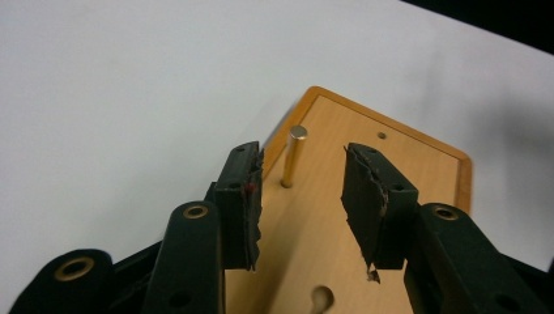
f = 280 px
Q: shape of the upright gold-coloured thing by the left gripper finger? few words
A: thin cylinder
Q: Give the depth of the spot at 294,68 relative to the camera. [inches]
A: 9.8 in.
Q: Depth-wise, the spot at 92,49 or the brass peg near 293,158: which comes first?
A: The brass peg near 293,158.
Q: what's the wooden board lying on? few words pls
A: on a pale grey-white surface
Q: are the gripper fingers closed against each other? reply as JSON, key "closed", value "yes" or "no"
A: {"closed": "no"}
